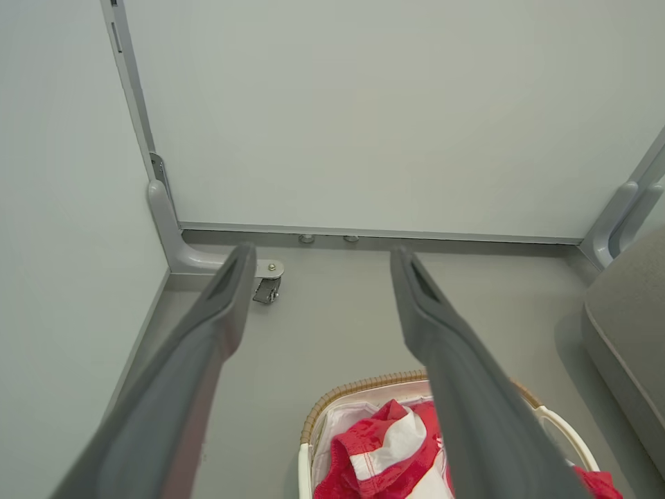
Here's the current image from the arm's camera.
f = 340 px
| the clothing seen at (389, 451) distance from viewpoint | 33.4 centimetres |
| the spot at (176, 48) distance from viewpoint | 47.1 centimetres |
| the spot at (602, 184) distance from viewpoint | 70.8 centimetres |
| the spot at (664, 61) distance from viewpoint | 54.9 centimetres |
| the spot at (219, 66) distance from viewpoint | 49.5 centimetres |
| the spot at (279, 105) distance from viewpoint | 54.5 centimetres |
